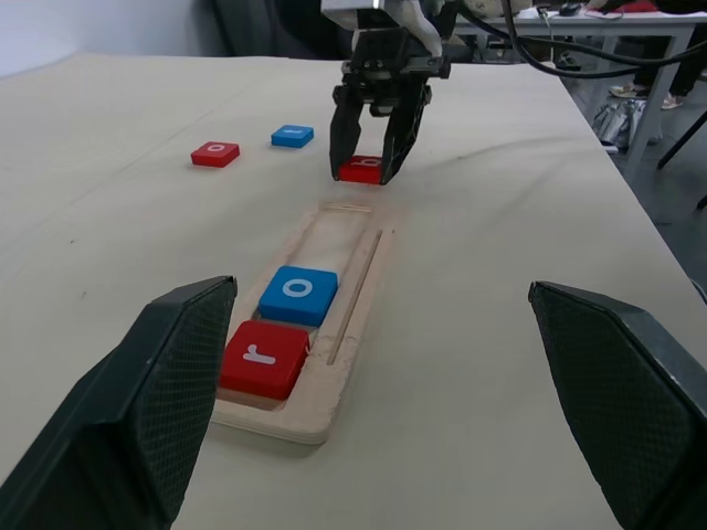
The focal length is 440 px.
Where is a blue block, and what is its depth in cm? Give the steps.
Position in the image: (292, 134)
Edge pixels: (271, 135), (313, 138)
Span in the image = √((313 - 271)² + (138 - 135)²) = 42 px
Physical span ≈ 3.9 cm
Distance = focal length · physical span / span in the image = 440 · 3.9 / 42 = 40.9 cm
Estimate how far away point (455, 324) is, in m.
0.21
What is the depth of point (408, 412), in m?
0.17
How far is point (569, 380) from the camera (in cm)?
8.7
